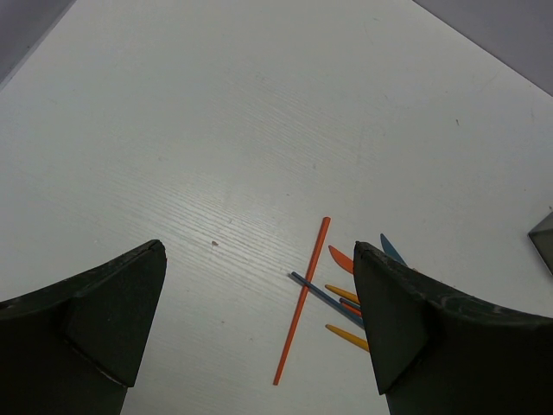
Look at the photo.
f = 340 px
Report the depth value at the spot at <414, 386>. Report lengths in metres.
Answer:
About 0.086 meters.
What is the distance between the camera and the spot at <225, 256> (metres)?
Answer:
About 0.356 meters.
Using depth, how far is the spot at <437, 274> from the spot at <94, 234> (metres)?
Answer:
About 0.402 meters.
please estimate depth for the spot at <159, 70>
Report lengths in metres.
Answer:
About 0.384 meters.
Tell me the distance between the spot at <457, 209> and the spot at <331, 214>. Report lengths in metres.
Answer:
About 0.197 meters.
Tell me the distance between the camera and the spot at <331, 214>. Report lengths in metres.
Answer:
About 0.405 meters.
